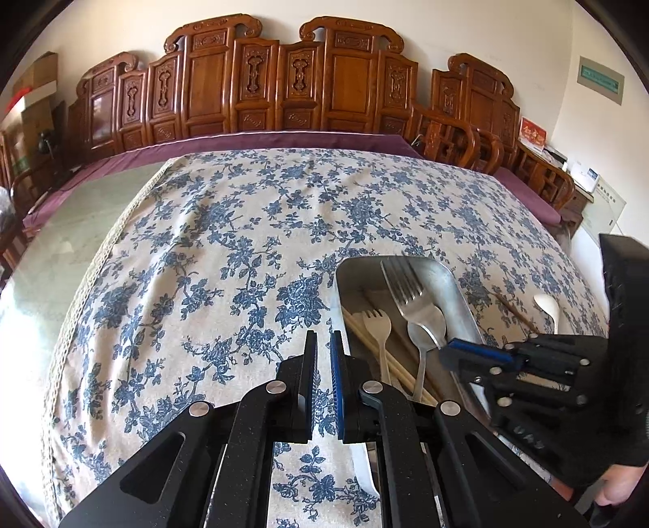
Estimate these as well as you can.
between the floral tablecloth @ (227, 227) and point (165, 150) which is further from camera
point (165, 150)

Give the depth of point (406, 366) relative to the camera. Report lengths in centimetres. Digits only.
21.7

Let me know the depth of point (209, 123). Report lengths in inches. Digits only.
38.3

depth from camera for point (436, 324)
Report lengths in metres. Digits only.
0.233

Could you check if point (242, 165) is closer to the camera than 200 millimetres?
No

